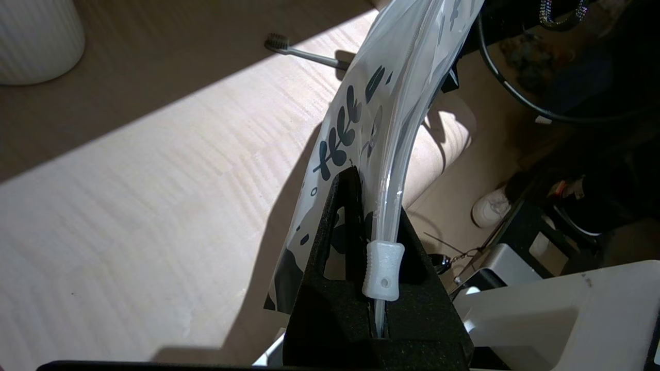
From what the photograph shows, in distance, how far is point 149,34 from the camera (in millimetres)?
304

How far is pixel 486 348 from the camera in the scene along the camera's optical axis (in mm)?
368

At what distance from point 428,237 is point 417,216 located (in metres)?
0.089

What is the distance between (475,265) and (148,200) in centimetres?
41.8

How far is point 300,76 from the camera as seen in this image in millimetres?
345

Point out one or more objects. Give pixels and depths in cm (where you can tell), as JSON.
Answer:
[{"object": "toothbrush", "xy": [320, 58], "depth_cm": 35.9}, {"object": "white slider", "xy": [382, 271], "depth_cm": 7.7}, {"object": "bag", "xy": [371, 103]}]

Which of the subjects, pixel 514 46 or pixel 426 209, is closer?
pixel 426 209

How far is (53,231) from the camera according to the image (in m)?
0.223

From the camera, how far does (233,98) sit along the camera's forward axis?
0.308 metres

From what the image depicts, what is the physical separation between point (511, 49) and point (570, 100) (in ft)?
2.518

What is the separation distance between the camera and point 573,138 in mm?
1254

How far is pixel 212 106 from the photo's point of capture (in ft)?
0.977

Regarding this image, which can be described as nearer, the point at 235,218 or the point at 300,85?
the point at 235,218

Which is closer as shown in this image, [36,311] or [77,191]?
[36,311]

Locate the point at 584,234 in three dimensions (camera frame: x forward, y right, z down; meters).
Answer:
(0.509, 0.384, 0.067)

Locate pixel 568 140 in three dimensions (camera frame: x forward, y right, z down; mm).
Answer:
(1275, 901, -193)

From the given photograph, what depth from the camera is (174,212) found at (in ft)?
0.833

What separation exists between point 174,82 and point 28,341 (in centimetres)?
21.3
